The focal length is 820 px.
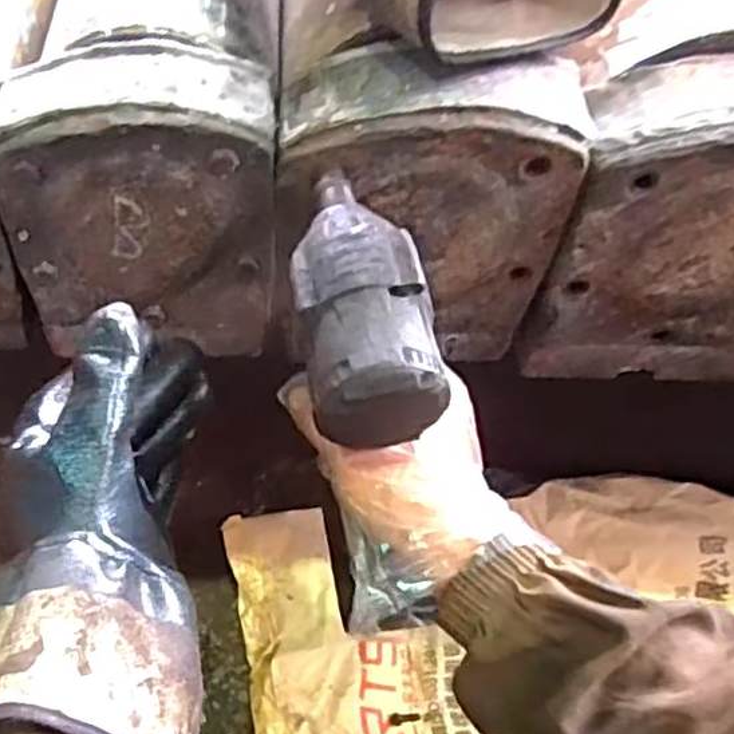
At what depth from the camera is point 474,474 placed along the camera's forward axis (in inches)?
16.15

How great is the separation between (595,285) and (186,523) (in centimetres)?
56.6

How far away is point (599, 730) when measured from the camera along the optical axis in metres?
0.326

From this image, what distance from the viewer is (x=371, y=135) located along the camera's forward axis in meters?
0.454

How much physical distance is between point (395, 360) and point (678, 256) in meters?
0.237

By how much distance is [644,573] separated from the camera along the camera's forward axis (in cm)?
94.8

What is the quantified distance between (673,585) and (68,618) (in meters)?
0.802

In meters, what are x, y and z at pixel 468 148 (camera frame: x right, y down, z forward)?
(0.043, -0.105, 0.461)

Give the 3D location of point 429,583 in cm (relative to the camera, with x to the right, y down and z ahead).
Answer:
(2.5, 9.9, 37.3)

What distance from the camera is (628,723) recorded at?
12.70 inches

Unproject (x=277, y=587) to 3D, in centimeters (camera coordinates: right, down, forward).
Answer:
(-9.7, 23.6, 84.9)

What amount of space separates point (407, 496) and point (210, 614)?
571 mm

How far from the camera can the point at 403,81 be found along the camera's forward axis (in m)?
0.470

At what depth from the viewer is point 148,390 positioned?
1.367 ft

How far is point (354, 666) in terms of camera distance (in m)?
0.822

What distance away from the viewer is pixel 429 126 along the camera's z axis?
0.452 metres

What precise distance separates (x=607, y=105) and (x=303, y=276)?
0.694 ft
